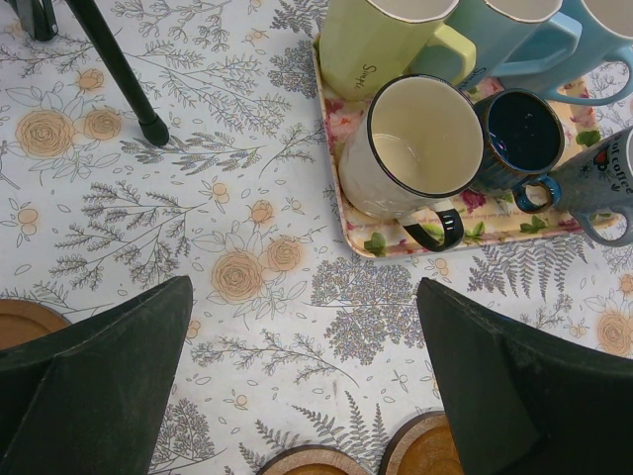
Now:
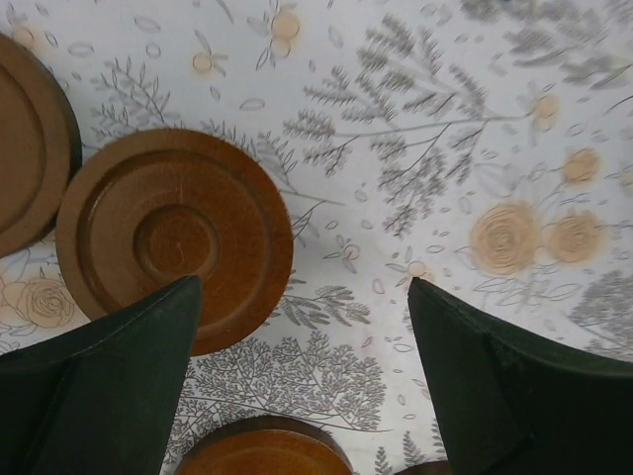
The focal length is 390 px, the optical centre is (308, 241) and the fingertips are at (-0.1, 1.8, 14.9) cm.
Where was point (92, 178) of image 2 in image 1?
out of view
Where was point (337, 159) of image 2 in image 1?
[96, 277]
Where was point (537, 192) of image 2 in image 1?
[242, 238]
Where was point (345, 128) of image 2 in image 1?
[93, 256]
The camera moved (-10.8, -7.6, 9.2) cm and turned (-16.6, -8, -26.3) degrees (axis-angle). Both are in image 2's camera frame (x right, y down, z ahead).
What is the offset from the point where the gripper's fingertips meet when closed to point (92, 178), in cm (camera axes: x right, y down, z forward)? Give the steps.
Match in image 1: out of view, so can't triangulate
Depth ≈ 17.3 cm
Right of the camera = (x - centre x) · depth / focal length = (92 - 308) · 17.3 / 390 = -9.6 cm
Down from the camera = (y - centre y) · depth / focal length = (178 - 241) · 17.3 / 390 = -2.8 cm
Offset = (right, down, depth) - fingertips = (-9.6, -2.8, 17.3) - (-0.1, 1.8, 14.9) = (-9.5, -4.6, 2.4) cm
Between the fingers? no
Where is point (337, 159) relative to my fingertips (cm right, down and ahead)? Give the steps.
Match in image 1: (96, 277)
Lens distortion: small
With the camera's turn undone = (96, 277) rotated by (16.6, 8, 26.3) degrees = (184, 83)
Shift in x = 184 - 337 = -153 px
Pixels from centre = 184 - 308 = -124 px
Depth = (focal length · move right - pixels from centre · move ahead) / shift = (390 · (-10.8) - (-124) · 9.2) / (-153) = (-4212 - (-1140.8)) / (-153) = -3071.2 / (-153) = 20.1 cm
Right of the camera = (x - centre x) · depth / focal length = (337 - 308) · 20.1 / 390 = 1.5 cm
Down from the camera = (y - centre y) · depth / focal length = (159 - 241) · 20.1 / 390 = -4.2 cm
Offset = (right, down, depth) - fingertips = (1.5, -4.2, 20.1) - (-0.1, 1.8, 14.9) = (1.6, -6.0, 5.2) cm
Between the fingers? no
